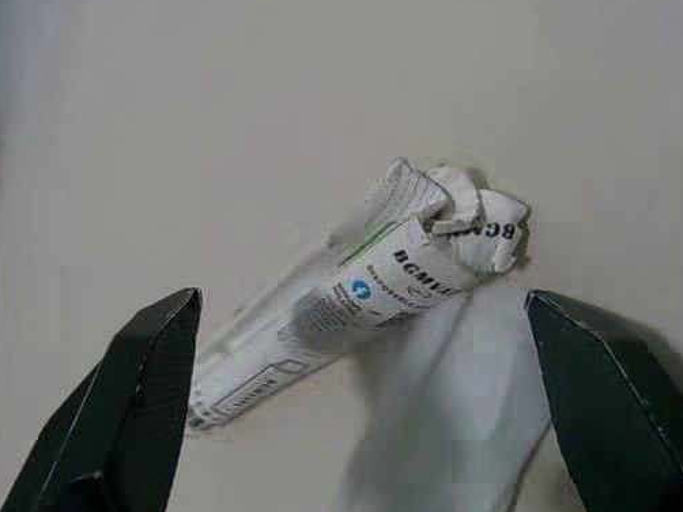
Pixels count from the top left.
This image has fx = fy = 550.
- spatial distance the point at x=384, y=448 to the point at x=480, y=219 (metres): 0.058
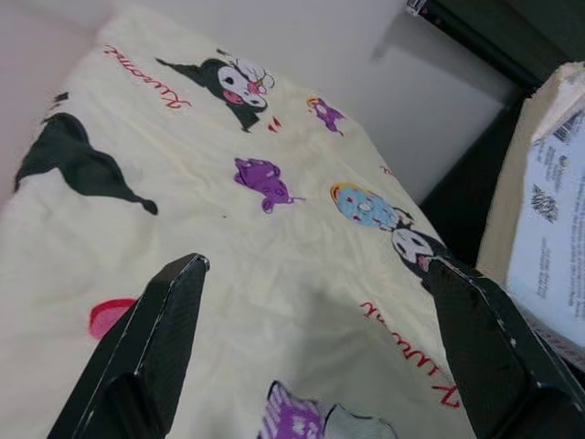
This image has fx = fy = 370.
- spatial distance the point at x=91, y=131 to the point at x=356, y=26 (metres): 0.686
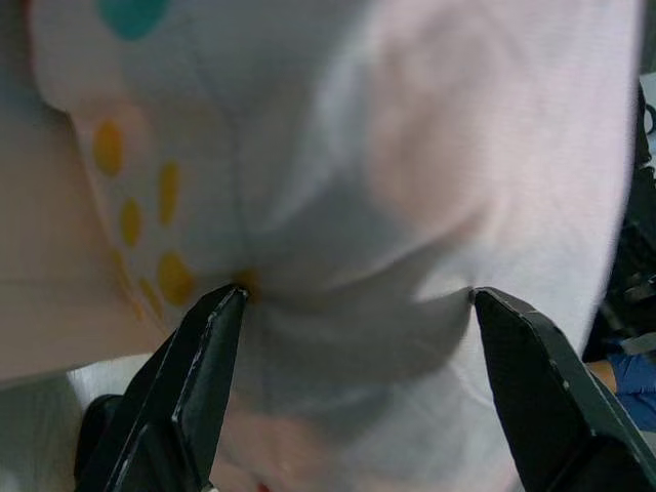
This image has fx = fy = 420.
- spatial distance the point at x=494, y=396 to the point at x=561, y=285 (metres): 0.041
